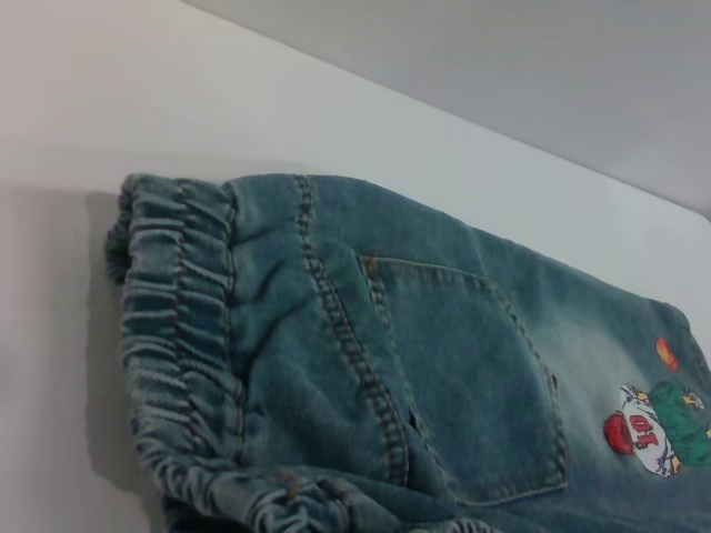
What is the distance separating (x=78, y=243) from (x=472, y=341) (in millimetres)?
204

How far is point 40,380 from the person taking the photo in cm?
21.4

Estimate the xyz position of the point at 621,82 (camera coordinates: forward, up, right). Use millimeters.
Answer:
(493, 135, 195)

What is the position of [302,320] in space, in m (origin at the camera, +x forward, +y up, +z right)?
(0.274, -0.021, -0.019)

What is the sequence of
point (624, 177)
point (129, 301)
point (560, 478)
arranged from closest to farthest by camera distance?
1. point (129, 301)
2. point (560, 478)
3. point (624, 177)

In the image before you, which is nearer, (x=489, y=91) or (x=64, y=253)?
(x=64, y=253)

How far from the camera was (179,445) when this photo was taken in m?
0.215

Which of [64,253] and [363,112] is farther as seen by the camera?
[363,112]

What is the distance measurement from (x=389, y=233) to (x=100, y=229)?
0.488 feet

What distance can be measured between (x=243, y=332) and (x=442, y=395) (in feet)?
0.383

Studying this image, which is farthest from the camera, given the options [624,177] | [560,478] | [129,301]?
[624,177]

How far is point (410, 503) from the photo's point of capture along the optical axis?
251 millimetres

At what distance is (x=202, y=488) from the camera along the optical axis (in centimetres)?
20.3

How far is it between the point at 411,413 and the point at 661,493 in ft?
0.700

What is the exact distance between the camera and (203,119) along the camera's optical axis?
0.313m

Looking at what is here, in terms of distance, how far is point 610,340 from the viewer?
47.2 cm

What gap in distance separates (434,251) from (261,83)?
12.8 centimetres

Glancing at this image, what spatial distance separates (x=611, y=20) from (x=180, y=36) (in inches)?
10.44

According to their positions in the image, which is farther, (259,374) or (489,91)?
(489,91)

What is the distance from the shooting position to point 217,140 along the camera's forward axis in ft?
1.025

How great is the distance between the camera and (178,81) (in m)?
0.313

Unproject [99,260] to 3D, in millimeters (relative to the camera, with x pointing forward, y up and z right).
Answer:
(247, 3, -91)

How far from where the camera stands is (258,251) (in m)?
0.276
